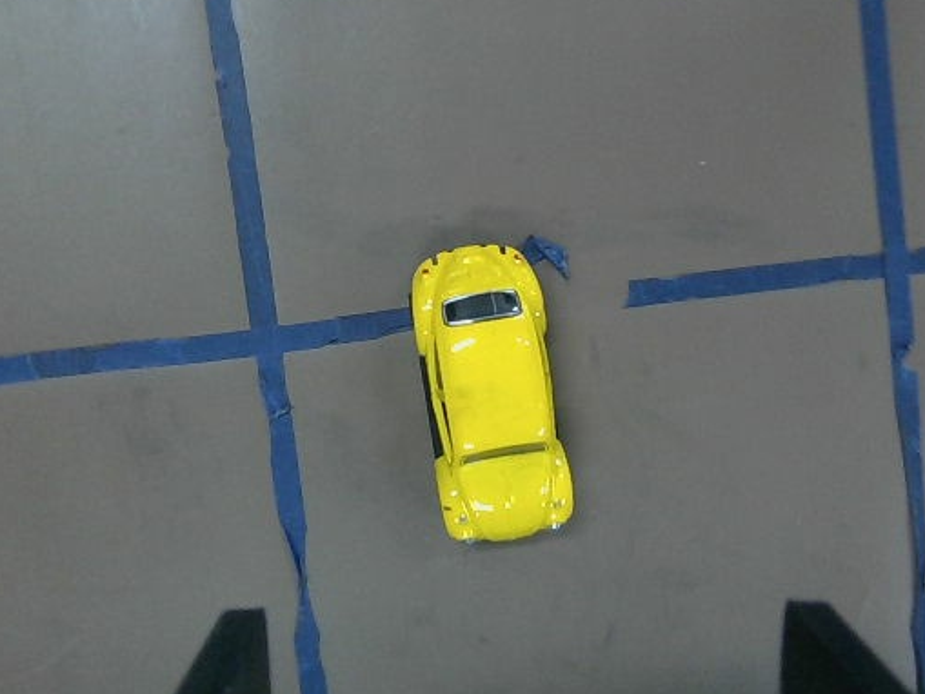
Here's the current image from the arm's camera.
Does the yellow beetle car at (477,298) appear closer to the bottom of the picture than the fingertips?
No.
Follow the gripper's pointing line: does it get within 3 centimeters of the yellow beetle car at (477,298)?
No.
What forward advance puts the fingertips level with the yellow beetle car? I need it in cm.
13.1 centimeters.
